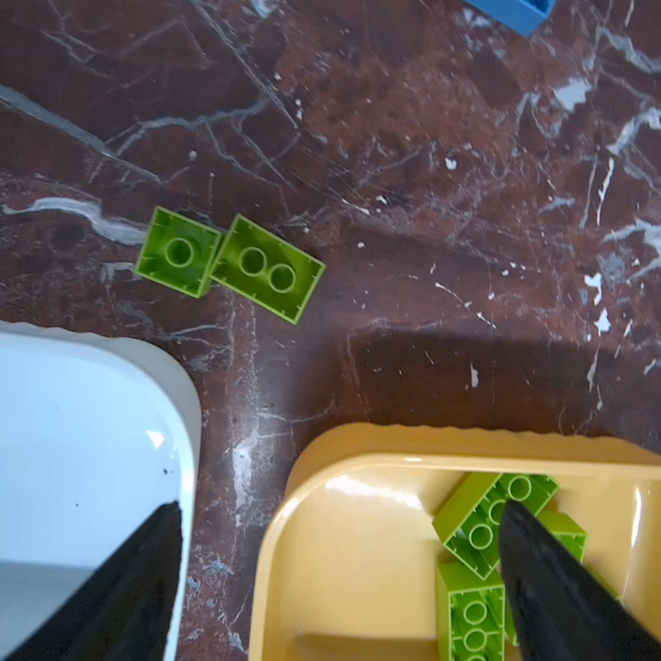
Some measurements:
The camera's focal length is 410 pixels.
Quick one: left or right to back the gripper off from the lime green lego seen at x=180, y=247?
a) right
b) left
a) right

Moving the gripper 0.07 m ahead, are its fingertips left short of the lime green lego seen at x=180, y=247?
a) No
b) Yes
b) Yes

